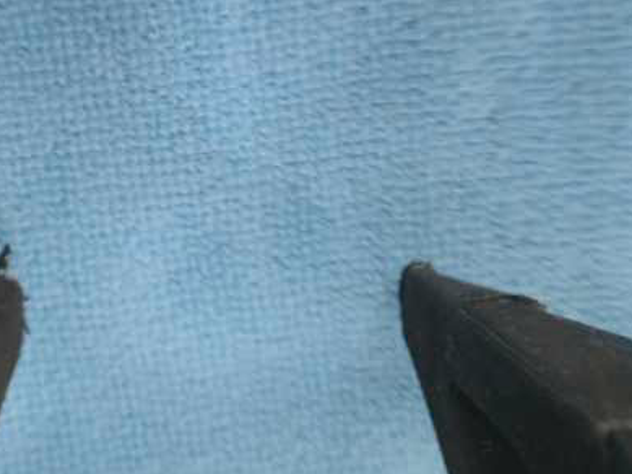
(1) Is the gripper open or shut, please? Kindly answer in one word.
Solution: Open
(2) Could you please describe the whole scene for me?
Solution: A light blue, textured fabric fills almost the entire view. Two dark gripper fingers reach in from the lower left and lower right edges, with nothing held between them.
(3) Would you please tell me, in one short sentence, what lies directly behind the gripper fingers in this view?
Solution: A blue woven fabric is behind the gripper fingers.
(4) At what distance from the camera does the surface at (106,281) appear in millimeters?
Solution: 175 mm.
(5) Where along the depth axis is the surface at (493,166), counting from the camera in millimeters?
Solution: 177 mm.
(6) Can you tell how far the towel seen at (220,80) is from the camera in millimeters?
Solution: 169 mm.
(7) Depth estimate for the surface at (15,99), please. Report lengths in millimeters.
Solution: 167 mm.
